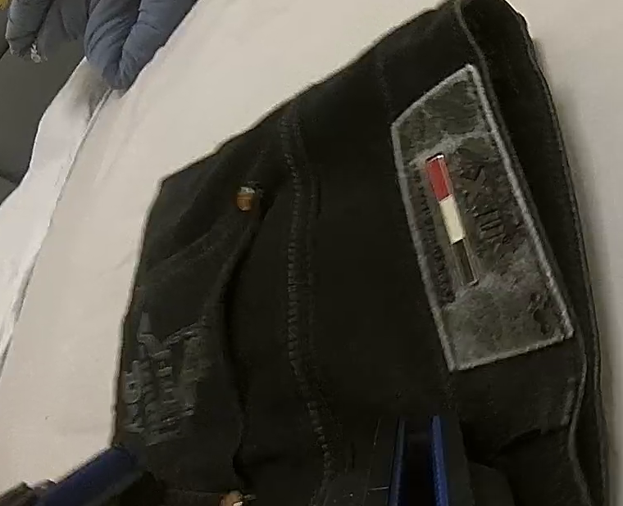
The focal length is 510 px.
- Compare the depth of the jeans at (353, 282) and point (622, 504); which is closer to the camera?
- Point (622, 504).
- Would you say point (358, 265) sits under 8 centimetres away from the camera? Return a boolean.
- False
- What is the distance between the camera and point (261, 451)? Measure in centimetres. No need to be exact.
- 17 centimetres.
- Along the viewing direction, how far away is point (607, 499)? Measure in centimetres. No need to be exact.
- 9 centimetres.
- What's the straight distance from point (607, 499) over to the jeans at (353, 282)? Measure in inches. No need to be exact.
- 4 inches.
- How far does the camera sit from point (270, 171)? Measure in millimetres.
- 221 millimetres.
